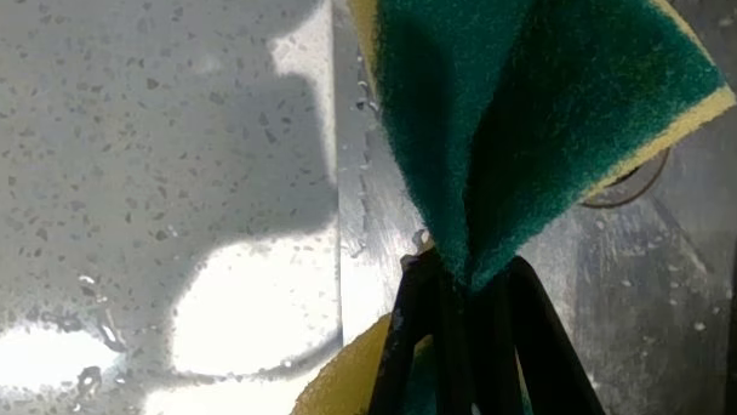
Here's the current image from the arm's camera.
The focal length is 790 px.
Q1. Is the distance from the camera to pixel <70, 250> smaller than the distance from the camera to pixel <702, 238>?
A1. yep

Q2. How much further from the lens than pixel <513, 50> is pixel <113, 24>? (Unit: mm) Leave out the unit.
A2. 189

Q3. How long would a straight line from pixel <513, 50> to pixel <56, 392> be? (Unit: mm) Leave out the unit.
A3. 249

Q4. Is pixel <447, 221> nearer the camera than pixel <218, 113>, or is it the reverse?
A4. pixel <447, 221>

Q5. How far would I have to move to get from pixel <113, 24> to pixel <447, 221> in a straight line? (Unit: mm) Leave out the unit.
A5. 229

